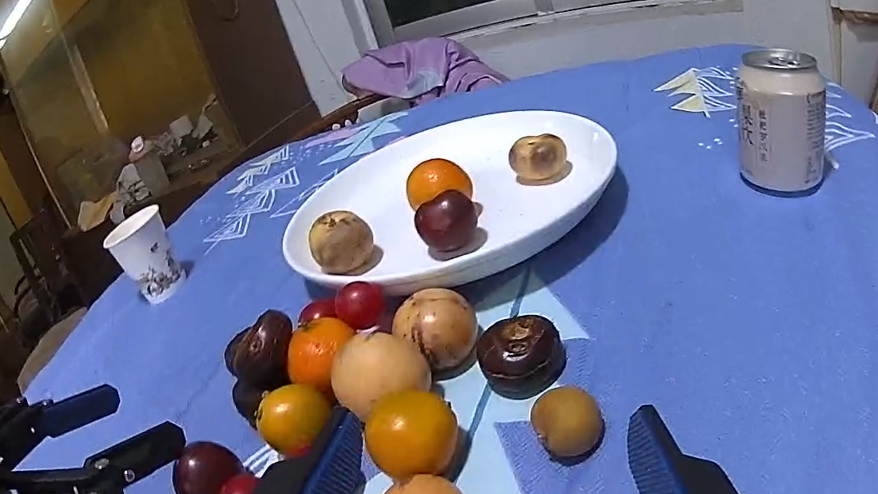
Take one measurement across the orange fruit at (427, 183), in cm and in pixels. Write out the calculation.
Physical span ≈ 4.4 cm
Edges: (405, 188), (467, 175)
Apparent span = √((467 − 405)² + (188 − 175)²) = 63 px
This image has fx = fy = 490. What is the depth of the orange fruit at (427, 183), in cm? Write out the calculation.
Depth = focal length × physical span / apparent span = 490 × 4.4 / 63 = 34.2 cm
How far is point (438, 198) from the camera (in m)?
0.31
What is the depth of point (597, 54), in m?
1.30
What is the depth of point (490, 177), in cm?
40.5
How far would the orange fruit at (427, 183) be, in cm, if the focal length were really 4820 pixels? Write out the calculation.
Depth = focal length × physical span / apparent span = 4820 × 4.4 / 63 = 336.6 cm
